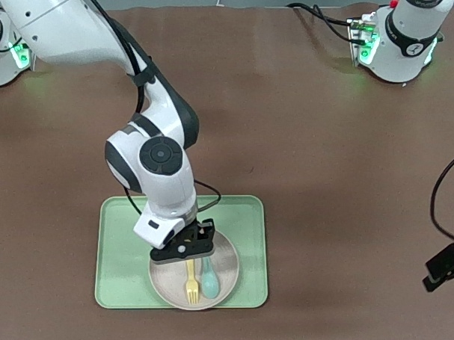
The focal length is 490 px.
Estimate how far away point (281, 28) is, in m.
1.361
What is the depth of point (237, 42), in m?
1.333
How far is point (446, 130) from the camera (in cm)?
123.3
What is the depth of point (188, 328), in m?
1.070
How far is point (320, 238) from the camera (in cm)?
113.8
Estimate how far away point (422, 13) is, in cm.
108.2
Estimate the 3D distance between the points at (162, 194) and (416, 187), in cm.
69.7
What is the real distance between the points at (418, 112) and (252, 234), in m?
0.545
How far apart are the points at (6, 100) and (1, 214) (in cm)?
32.2
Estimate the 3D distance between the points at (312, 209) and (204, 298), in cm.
33.5
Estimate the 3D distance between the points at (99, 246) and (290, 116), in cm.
58.2
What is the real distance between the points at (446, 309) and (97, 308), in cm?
76.7
